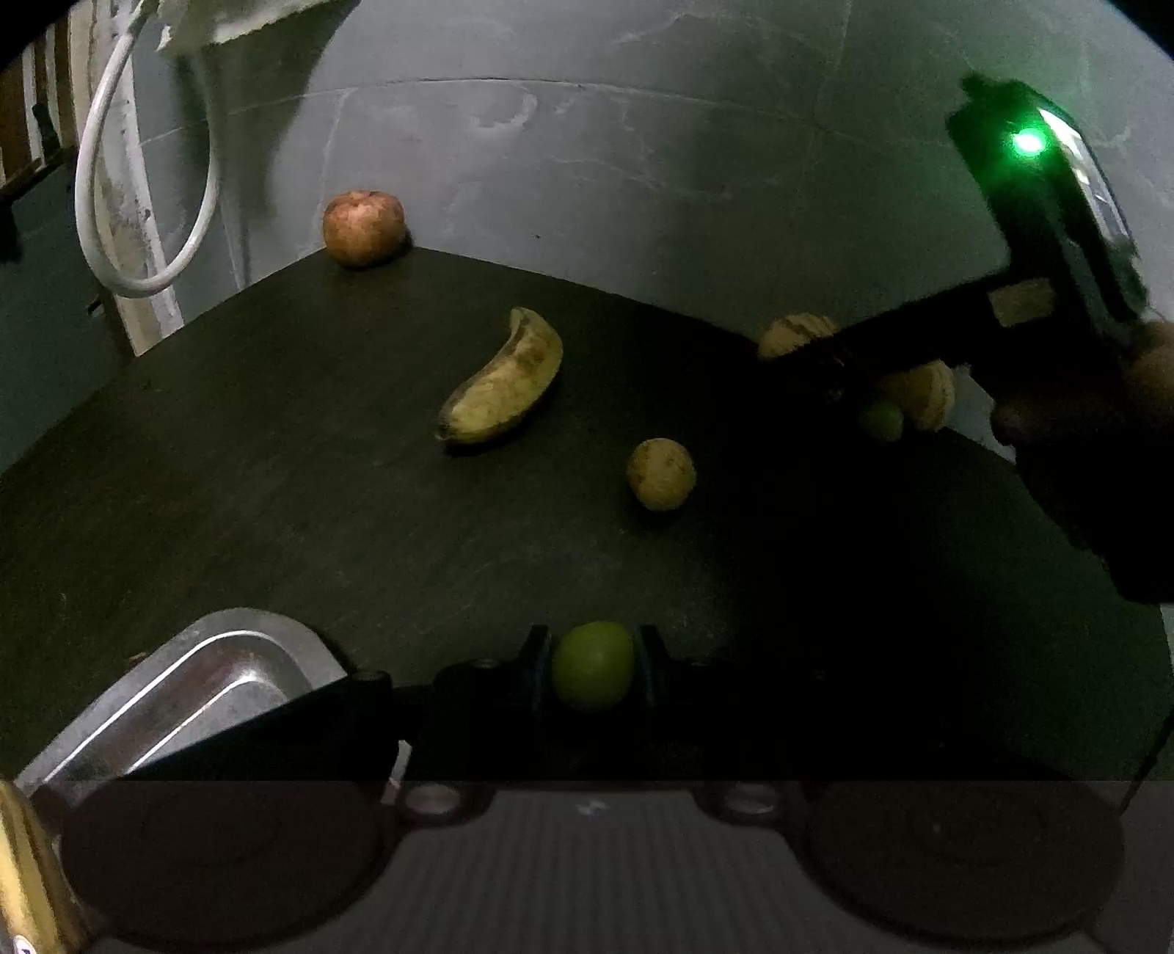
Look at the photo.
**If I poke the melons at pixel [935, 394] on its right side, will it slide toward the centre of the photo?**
yes

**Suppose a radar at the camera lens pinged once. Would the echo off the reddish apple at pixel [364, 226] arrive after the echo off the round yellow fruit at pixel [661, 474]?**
yes

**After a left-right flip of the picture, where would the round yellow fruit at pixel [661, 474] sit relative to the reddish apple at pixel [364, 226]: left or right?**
left

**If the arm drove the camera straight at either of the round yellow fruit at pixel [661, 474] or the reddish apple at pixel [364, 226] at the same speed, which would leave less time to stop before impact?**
the round yellow fruit

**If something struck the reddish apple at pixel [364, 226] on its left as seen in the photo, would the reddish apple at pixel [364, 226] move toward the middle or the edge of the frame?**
the middle

